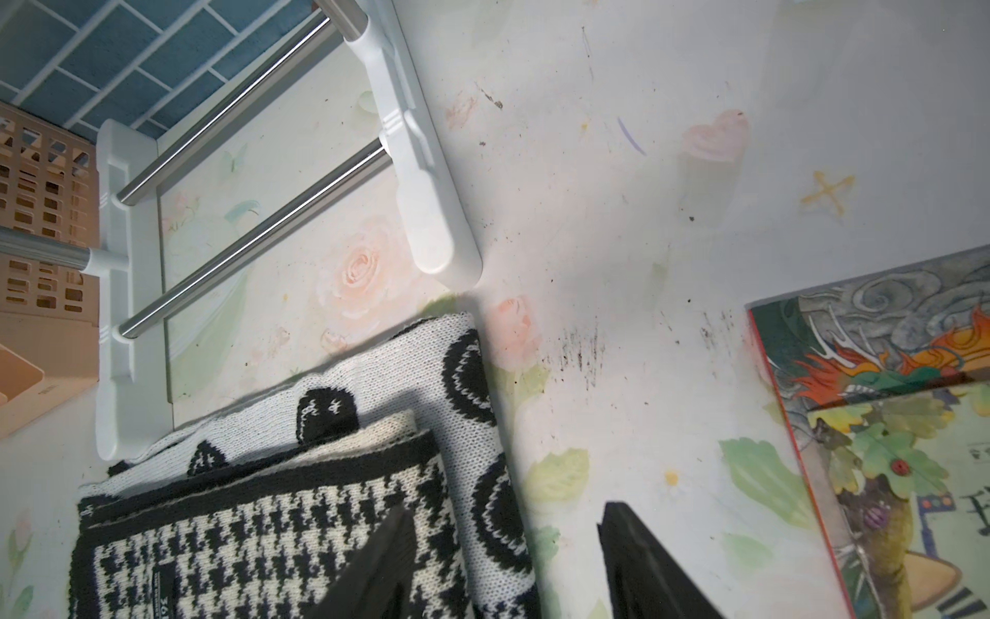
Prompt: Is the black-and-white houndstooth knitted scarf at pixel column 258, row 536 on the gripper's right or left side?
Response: left

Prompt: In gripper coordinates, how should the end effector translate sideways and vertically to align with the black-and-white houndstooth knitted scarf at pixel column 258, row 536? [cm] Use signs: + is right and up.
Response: (-16.6, -14.3)

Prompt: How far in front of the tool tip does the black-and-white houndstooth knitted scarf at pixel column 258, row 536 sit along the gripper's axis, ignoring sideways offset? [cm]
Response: 8.7

